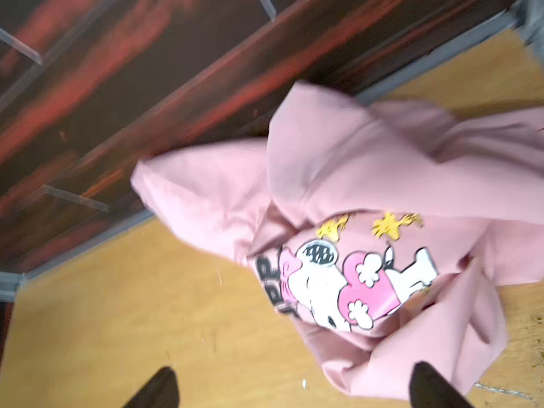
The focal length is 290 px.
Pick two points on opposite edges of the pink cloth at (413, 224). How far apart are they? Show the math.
True span ≈ 28.9 cm
Endpoints: (401, 398), (422, 101)
Span in the image = √((422 − 401)² + (398 − 101)²) = 298 px
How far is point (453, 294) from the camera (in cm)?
22.2
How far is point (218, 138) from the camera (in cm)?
49.3
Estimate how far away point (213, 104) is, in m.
0.427
